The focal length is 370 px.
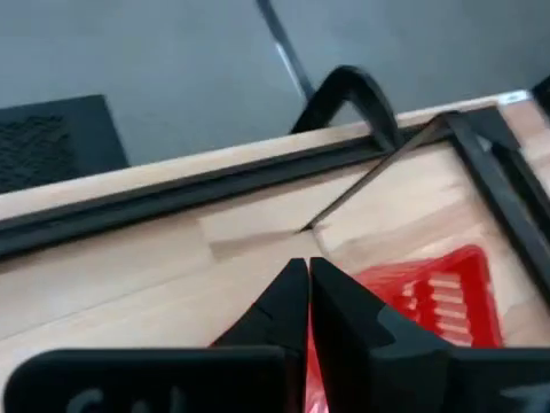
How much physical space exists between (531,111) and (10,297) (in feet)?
1.912

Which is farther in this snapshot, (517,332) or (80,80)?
(80,80)

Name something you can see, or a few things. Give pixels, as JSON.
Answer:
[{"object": "basket", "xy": [440, 301]}]

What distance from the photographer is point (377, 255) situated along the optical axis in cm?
32.2

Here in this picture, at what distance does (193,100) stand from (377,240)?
0.939 metres

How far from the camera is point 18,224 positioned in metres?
0.222

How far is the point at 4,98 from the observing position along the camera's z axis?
93.9 centimetres

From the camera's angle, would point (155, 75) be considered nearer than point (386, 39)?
Yes

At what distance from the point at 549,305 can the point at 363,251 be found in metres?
0.212

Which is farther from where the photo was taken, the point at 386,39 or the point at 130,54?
the point at 386,39

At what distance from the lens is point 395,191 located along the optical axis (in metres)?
0.357

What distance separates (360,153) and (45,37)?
1095mm

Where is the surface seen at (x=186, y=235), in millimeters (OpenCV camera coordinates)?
(-64, 21, 267)

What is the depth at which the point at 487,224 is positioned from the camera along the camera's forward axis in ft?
1.254

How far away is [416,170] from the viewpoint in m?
0.378

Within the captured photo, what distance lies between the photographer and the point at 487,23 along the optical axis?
186.6 centimetres

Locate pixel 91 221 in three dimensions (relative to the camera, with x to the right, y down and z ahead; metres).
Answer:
(-0.121, 0.010, 0.242)

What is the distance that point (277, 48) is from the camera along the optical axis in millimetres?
1329
